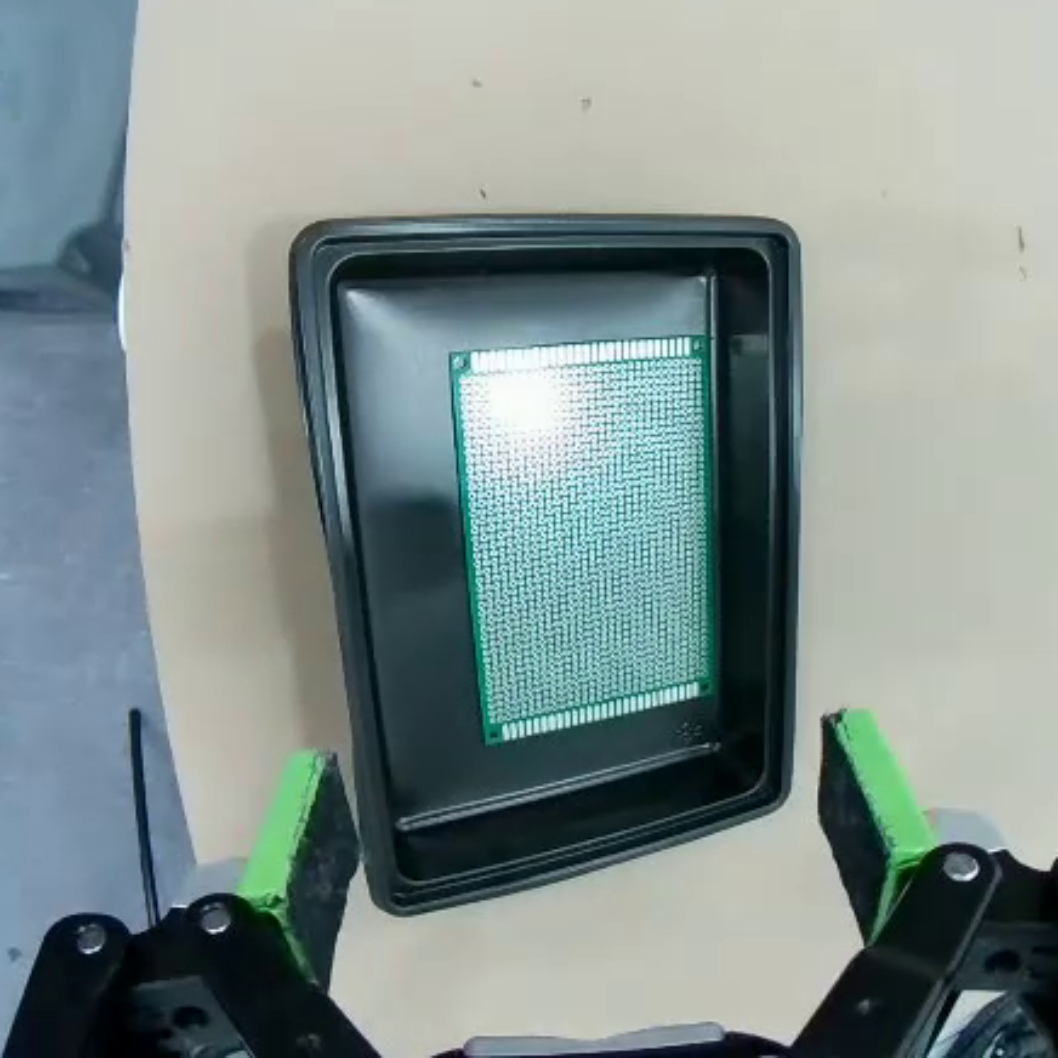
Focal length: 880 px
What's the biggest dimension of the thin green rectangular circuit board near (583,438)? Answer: About 0.118 metres.
